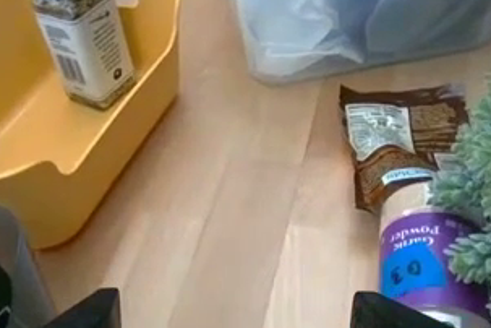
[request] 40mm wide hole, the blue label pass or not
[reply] Yes.
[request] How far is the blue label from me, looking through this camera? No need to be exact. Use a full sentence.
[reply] The blue label sits 222mm from the camera.
